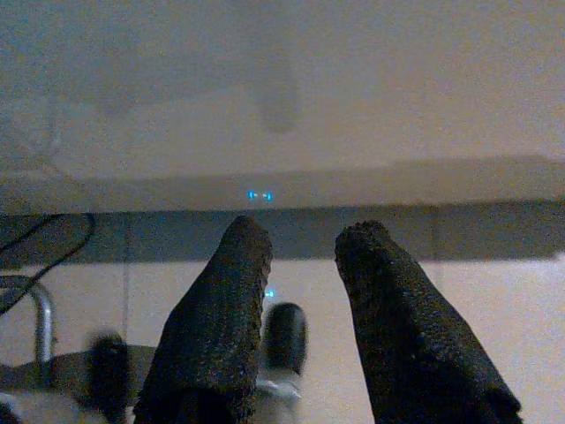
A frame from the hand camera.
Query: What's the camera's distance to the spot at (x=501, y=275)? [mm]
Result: It's about 607 millimetres away.
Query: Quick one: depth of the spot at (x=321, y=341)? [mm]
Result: Maybe 604 millimetres.
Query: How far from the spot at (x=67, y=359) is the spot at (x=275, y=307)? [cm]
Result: Roughly 39.2 centimetres.
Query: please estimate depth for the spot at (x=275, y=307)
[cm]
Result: The spot at (x=275, y=307) sits about 61.8 centimetres away.
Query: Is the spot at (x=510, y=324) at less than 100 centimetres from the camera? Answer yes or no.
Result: yes
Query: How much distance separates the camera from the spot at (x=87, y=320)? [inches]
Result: Roughly 25.2 inches.
